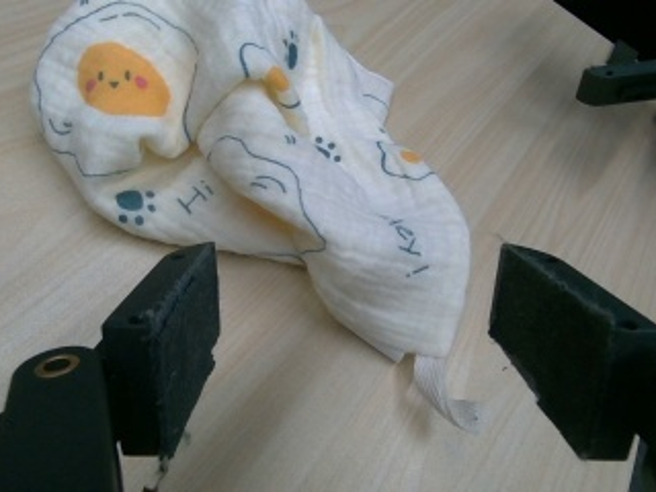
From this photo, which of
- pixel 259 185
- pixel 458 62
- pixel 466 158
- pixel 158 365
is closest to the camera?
pixel 158 365

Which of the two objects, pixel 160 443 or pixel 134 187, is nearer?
pixel 160 443

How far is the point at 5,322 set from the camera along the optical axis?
13.7cm

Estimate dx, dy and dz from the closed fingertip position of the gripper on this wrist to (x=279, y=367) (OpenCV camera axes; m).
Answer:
(-0.024, 0.036, 0.045)

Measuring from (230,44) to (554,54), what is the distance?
11.39 inches

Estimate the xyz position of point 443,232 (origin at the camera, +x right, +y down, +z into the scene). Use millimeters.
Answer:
(44, -5, 171)

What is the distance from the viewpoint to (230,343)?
6.19 inches

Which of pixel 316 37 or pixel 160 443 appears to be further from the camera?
pixel 316 37

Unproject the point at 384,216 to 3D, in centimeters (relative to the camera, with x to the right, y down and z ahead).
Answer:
(2.1, -1.1, 17.1)

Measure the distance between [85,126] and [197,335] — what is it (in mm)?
105

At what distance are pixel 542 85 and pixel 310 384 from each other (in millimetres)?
272

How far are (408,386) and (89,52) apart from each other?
17.1 centimetres

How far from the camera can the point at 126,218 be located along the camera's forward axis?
0.527ft

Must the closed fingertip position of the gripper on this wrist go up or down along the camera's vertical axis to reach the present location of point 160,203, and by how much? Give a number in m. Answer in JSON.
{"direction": "up", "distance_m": 0.023}

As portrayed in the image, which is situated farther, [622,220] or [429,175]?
[622,220]

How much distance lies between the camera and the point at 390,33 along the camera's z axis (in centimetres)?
28.4

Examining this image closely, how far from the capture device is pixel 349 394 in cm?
16.3

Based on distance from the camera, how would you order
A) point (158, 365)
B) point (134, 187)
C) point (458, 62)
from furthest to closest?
point (458, 62) → point (134, 187) → point (158, 365)

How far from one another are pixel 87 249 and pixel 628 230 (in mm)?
284

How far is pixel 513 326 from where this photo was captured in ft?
0.317

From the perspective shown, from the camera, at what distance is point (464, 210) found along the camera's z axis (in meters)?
0.227

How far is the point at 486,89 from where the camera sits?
288 millimetres

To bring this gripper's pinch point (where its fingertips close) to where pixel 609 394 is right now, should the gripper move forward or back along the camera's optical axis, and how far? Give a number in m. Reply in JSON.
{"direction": "back", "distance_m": 0.042}

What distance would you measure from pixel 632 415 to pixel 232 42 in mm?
149

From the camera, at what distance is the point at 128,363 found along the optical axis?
0.068 meters

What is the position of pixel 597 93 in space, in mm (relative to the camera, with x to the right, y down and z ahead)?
(146, -83, 243)

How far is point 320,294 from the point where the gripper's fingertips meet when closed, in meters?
0.050
